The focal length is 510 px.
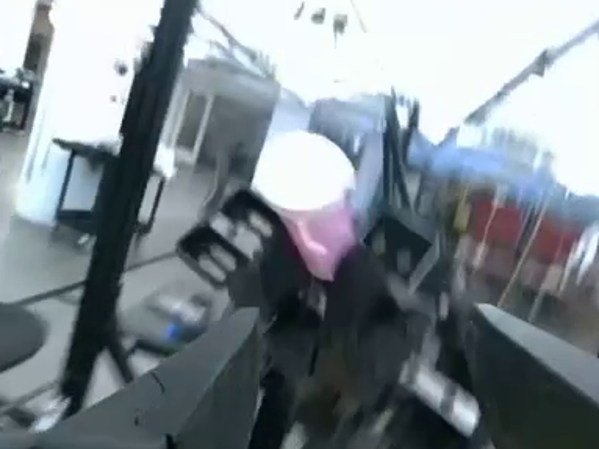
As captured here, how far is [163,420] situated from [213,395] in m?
0.015

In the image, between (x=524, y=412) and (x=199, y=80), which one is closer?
(x=524, y=412)

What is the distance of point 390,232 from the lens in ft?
1.050

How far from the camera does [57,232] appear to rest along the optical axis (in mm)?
4242

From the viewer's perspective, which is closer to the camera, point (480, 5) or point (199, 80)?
point (480, 5)

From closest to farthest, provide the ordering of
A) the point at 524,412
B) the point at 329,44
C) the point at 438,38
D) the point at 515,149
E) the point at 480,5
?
the point at 524,412, the point at 480,5, the point at 438,38, the point at 515,149, the point at 329,44

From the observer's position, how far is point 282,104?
14.403 feet

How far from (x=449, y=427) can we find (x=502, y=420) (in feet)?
0.682

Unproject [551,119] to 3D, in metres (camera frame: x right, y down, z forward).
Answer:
(1.927, -0.799, 3.825)

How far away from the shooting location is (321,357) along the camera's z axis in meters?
0.270

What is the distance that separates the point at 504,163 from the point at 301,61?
1866mm

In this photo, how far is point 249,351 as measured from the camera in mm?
94

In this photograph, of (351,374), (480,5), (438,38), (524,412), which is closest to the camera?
(524,412)

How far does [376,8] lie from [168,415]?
4.015m

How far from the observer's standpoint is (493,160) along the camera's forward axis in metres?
3.987

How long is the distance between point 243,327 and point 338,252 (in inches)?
7.13

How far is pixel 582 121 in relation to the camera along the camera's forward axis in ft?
12.365

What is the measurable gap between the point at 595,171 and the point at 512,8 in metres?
1.472

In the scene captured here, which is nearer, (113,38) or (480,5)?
(480,5)

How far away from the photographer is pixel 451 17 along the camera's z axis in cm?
349.7

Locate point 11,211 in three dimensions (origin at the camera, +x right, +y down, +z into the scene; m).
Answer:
(-2.460, -0.103, 4.369)

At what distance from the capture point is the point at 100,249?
66.7cm

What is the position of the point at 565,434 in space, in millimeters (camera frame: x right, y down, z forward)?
(36, 29, 67)
